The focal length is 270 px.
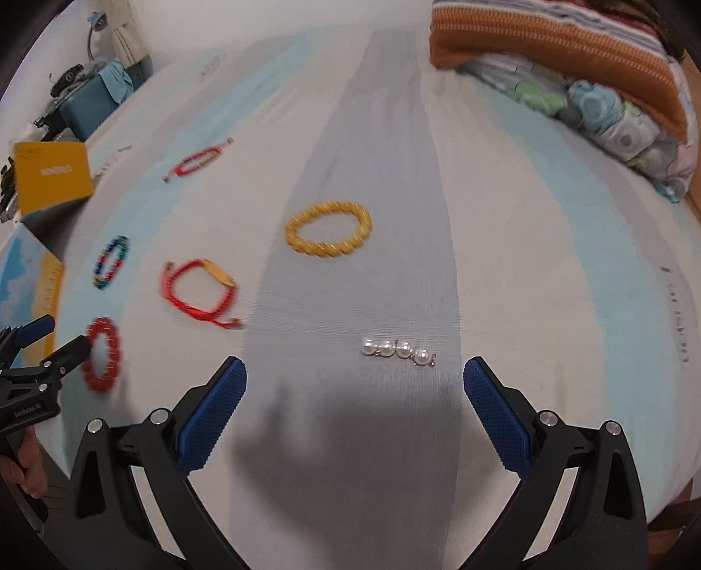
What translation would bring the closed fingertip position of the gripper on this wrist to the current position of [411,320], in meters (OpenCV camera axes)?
(0.037, -0.013, 0.055)

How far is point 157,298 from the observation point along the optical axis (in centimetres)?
19.6

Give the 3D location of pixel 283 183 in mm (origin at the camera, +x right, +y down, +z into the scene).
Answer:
(-76, -106, 258)

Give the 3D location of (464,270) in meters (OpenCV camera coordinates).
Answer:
(0.085, -0.013, 0.202)

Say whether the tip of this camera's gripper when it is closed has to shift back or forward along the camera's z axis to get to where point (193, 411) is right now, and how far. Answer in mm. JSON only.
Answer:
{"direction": "back", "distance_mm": 61}

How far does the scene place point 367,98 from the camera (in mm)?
378

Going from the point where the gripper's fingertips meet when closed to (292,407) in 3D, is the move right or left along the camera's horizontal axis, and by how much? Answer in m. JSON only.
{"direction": "left", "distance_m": 0.042}

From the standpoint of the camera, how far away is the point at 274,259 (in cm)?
21.0

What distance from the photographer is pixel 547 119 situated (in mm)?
400

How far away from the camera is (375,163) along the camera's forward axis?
272 mm

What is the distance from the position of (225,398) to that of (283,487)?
9.5cm

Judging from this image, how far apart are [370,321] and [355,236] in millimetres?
71

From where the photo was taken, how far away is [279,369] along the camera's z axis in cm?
17.0

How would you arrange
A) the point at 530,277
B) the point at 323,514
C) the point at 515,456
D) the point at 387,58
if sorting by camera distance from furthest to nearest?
the point at 387,58 → the point at 530,277 → the point at 323,514 → the point at 515,456

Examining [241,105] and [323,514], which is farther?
[241,105]

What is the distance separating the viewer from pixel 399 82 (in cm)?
42.9

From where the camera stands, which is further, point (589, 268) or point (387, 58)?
point (387, 58)

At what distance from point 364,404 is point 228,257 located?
16.2cm

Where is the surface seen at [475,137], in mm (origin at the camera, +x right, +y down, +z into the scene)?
(168, -212, 313)

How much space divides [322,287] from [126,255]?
24.1 centimetres

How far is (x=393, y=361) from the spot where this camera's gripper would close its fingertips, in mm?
50

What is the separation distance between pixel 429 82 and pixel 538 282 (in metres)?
0.492

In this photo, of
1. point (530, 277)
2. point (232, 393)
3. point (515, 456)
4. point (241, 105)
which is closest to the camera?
point (515, 456)

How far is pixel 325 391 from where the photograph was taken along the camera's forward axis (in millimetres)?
163

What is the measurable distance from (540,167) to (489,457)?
0.355m

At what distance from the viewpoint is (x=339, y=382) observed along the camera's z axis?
16.6 cm

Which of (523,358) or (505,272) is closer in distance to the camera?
(523,358)
